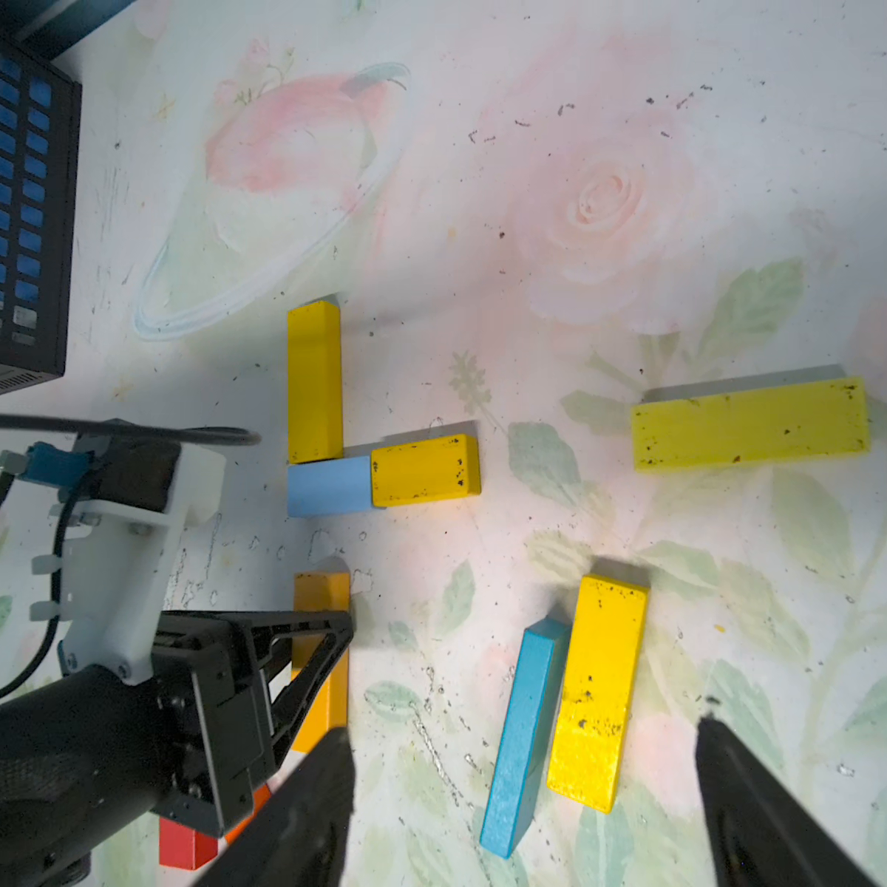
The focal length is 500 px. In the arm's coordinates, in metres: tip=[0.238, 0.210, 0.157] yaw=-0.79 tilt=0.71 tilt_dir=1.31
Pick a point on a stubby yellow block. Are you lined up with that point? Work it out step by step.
Stubby yellow block: pixel (611, 607)
Going straight down, the gripper lands at: (632, 621)
Offset right in the picture ≈ -0.009 m
Offset up in the picture ≈ 0.006 m
Picture right, in the arm's axes = (cos(yaw), sin(yaw)) = (cos(-0.79), sin(-0.79)) = (0.704, -0.710)
Picture up, in the arm's axes = (-sin(yaw), cos(yaw)) = (0.710, 0.704)
Move = offset right · picture right + offset up · picture up = -0.009 · (0.704, -0.710) + 0.006 · (0.710, 0.704) = (-0.002, 0.011) m
Goal = tip + move = (0.238, 0.210) + (-0.002, 0.011) = (0.236, 0.221) m
Length of the move = √((-0.002)² + 0.011²) = 0.011 m
Lined up (within 0.02 m)? 0.011 < 0.02, so yes
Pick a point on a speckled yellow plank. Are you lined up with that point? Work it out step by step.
Speckled yellow plank: pixel (434, 469)
Going straight down, the gripper lands at: (632, 621)
Offset right in the picture ≈ -0.099 m
Offset up in the picture ≈ 0.065 m
Picture right, in the arm's axes = (cos(yaw), sin(yaw)) = (cos(-0.79), sin(-0.79)) = (0.704, -0.710)
Picture up, in the arm's axes = (-sin(yaw), cos(yaw)) = (0.710, 0.704)
Move = offset right · picture right + offset up · picture up = -0.099 · (0.704, -0.710) + 0.065 · (0.710, 0.704) = (-0.024, 0.116) m
Goal = tip + move = (0.238, 0.210) + (-0.024, 0.116) = (0.214, 0.326) m
Length of the move = √((-0.024)² + 0.116²) = 0.118 m
Lined up (within 0.02 m)? 0.118 ≥ 0.02, so no
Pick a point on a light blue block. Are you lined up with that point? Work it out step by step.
Light blue block: pixel (330, 488)
Going straight down, the gripper lands at: (632, 621)
Offset right in the picture ≈ -0.166 m
Offset up in the picture ≈ 0.058 m
Picture right, in the arm's axes = (cos(yaw), sin(yaw)) = (cos(-0.79), sin(-0.79)) = (0.704, -0.710)
Picture up, in the arm's axes = (-sin(yaw), cos(yaw)) = (0.710, 0.704)
Move = offset right · picture right + offset up · picture up = -0.166 · (0.704, -0.710) + 0.058 · (0.710, 0.704) = (-0.076, 0.159) m
Goal = tip + move = (0.238, 0.210) + (-0.076, 0.159) = (0.162, 0.369) m
Length of the move = √((-0.076)² + 0.159²) = 0.176 m
Lined up (within 0.02 m)? 0.176 ≥ 0.02, so no
